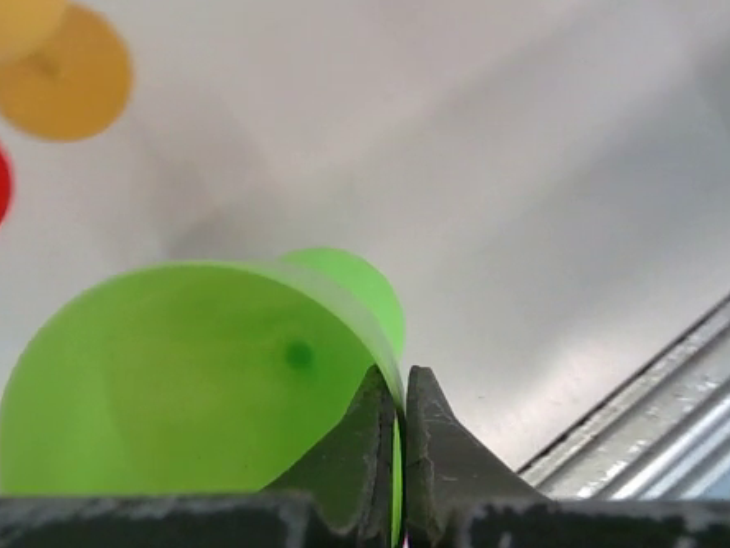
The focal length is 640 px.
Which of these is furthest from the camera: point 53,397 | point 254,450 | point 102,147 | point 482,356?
point 482,356

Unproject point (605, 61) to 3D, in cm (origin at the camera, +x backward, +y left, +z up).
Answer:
(-40.4, -15.4, 13.6)

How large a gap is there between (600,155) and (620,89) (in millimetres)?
46

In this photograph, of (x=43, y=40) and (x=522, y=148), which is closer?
(x=43, y=40)

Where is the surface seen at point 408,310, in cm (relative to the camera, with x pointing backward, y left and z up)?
(-37.5, -2.6, -2.1)

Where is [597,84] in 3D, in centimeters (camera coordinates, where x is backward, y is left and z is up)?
(-40.2, -14.8, 12.0)

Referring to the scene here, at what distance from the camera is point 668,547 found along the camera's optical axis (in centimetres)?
3.1

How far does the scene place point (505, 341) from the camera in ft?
1.256

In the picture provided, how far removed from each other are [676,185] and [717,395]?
141 mm

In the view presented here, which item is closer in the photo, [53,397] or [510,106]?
[53,397]

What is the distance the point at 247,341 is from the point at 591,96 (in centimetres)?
31.1

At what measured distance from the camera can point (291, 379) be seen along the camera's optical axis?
0.617 ft

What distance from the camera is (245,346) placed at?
18.2cm

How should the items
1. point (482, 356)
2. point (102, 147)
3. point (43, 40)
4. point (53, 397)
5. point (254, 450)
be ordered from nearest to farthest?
point (53, 397) < point (254, 450) < point (43, 40) < point (102, 147) < point (482, 356)

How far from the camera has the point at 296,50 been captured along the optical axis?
37.6cm

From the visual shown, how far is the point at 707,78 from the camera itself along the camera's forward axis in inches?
16.30

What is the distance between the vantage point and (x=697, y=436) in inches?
15.63

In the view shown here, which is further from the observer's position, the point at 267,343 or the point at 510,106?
the point at 510,106

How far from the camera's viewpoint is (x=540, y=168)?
0.393 m

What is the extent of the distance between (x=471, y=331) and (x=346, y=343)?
0.664 ft

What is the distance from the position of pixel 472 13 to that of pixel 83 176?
0.244 m

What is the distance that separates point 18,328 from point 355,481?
0.319m

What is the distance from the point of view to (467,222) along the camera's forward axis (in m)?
0.384
